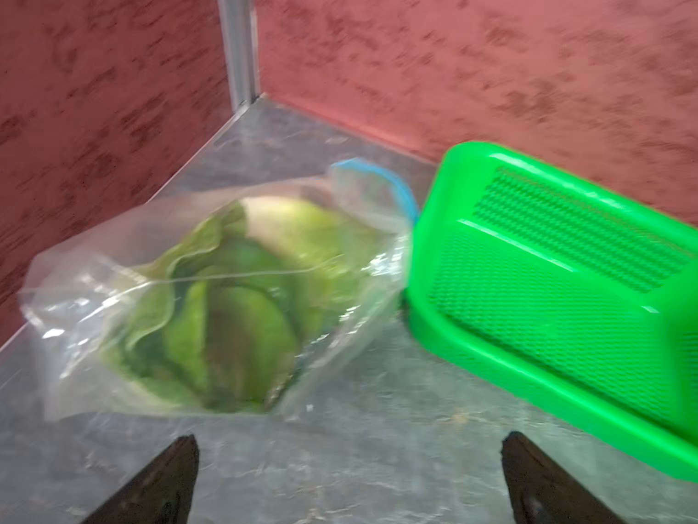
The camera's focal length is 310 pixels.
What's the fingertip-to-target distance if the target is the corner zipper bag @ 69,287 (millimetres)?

About 119 millimetres from the corner zipper bag @ 69,287.

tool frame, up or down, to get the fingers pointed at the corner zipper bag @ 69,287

In the gripper's own frame, pointing straight at the corner zipper bag @ 69,287 requires the gripper to move up.

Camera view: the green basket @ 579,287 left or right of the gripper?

I'd say right.

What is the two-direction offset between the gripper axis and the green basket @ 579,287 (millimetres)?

The alignment correction needed for the green basket @ 579,287 in gripper coordinates is 300 millimetres right and 108 millimetres down.

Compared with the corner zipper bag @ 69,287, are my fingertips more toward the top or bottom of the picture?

The fingertips are nearer the bottom of the picture than the corner zipper bag @ 69,287.

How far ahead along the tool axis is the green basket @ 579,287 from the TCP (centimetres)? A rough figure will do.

Around 29 centimetres forward.

